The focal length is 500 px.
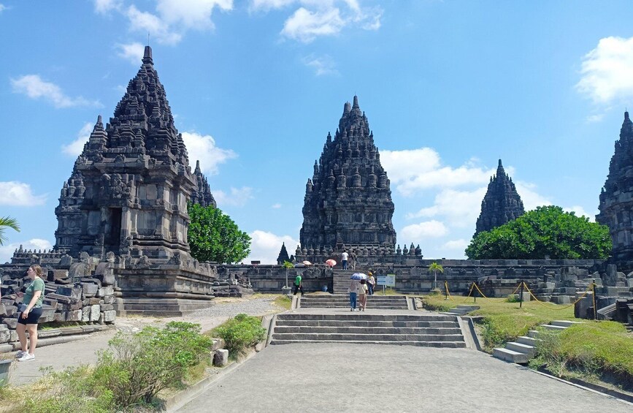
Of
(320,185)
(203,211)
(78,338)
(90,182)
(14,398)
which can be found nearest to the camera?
(14,398)

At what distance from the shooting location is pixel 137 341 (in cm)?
702

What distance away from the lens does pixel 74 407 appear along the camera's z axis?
4.95 metres

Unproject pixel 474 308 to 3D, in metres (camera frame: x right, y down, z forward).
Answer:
(5.70, 3.68, 17.97)

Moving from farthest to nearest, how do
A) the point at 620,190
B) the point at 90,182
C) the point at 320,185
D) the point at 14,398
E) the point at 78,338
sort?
1. the point at 320,185
2. the point at 620,190
3. the point at 90,182
4. the point at 78,338
5. the point at 14,398

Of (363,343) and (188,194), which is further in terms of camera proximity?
(188,194)

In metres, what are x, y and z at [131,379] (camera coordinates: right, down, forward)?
(-2.38, 2.21, 6.39)

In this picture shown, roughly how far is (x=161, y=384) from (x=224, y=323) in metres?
6.91

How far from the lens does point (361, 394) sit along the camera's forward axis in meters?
7.96

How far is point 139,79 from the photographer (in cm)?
3119

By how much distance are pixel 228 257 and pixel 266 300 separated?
30.1 m

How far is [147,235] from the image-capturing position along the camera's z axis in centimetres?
2600

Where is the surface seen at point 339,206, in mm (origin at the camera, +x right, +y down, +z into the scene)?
(2752, 0, 58781)

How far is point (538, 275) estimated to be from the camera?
33.5 meters

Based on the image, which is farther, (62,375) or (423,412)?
(423,412)

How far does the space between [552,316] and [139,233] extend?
1970 cm

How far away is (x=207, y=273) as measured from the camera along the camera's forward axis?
2498cm

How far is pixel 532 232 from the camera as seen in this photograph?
2015 inches

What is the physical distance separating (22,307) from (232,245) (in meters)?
45.4

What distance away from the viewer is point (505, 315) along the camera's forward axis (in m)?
14.9

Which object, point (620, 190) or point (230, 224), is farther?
point (230, 224)

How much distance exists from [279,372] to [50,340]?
5.82 metres

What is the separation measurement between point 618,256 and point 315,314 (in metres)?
27.3
